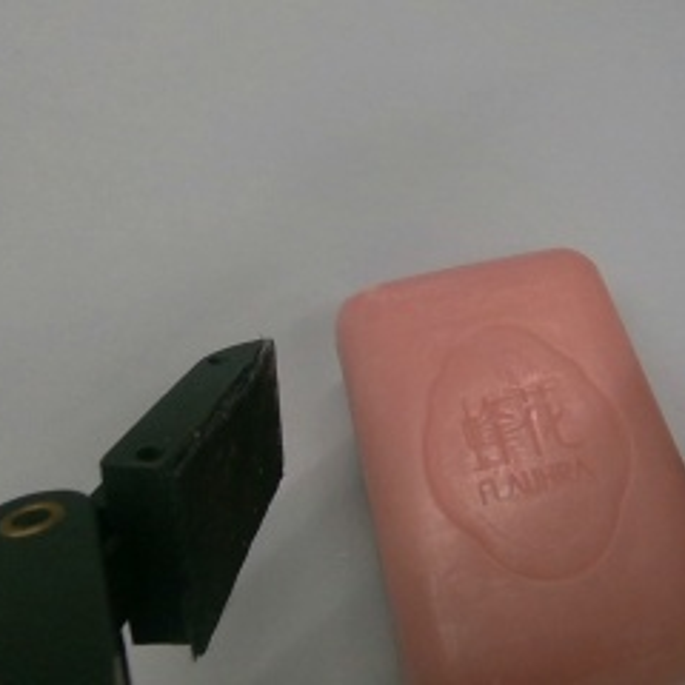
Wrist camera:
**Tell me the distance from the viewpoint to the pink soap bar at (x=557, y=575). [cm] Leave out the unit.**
9.2

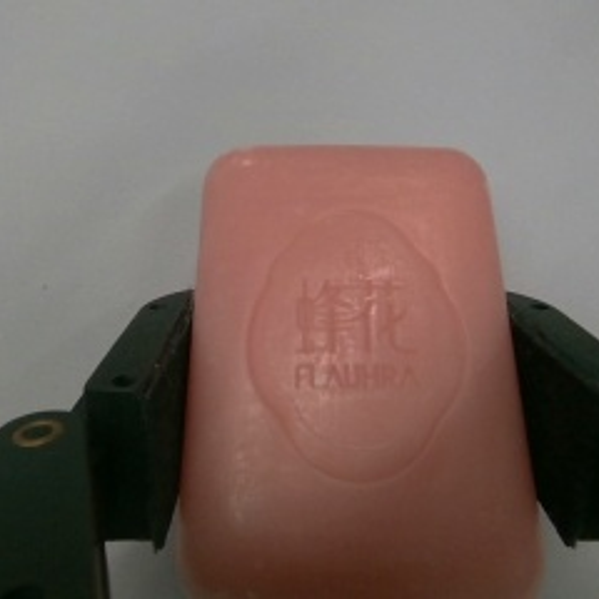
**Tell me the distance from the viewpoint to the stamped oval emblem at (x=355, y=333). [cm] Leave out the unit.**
7.6

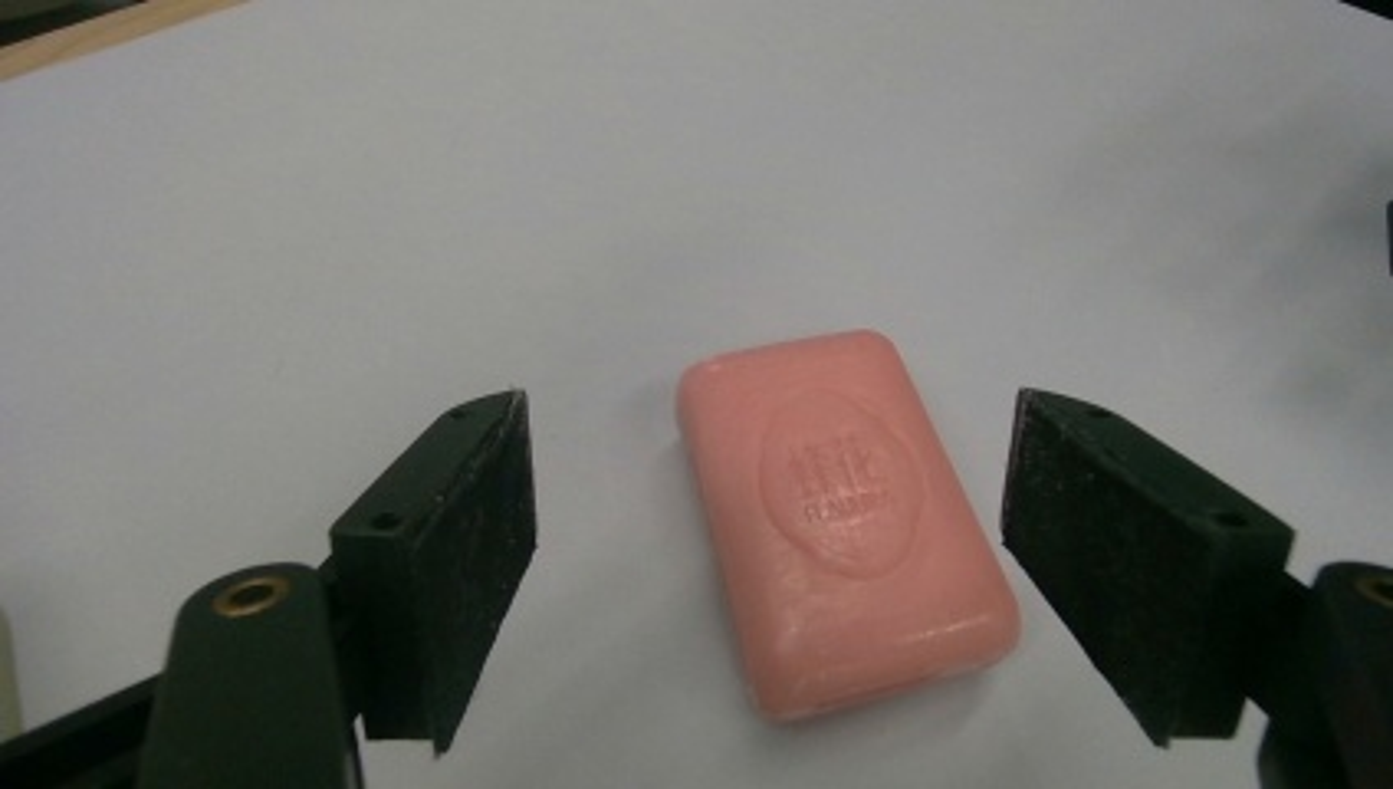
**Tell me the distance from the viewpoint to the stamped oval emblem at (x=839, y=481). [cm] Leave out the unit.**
14.4

